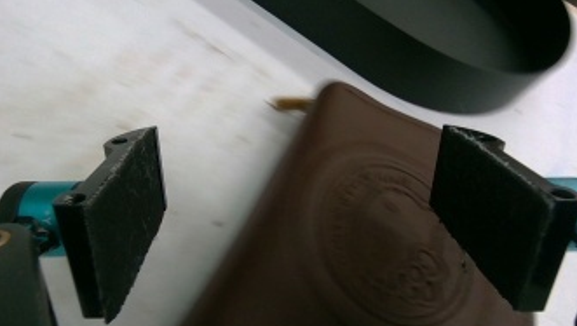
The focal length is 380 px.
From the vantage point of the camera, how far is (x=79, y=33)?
14.2cm

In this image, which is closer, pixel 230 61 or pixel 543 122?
pixel 230 61

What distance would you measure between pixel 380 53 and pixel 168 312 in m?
0.13

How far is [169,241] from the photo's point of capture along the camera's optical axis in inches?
4.39

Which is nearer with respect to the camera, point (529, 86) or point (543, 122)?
point (529, 86)

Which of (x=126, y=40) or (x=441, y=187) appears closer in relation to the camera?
(x=441, y=187)

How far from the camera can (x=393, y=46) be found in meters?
0.16

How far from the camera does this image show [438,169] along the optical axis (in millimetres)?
108

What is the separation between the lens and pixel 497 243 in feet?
0.27

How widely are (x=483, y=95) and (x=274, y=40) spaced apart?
9.8cm

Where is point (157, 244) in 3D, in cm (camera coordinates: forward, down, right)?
(11.0, 2.4, -3.9)

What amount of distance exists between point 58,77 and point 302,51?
0.334 feet

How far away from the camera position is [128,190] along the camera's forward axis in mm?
81

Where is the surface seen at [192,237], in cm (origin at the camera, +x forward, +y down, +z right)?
(11.4, 2.3, -2.9)

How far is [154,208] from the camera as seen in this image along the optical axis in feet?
0.32

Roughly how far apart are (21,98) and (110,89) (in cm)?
2.8

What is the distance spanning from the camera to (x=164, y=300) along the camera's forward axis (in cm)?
10.2
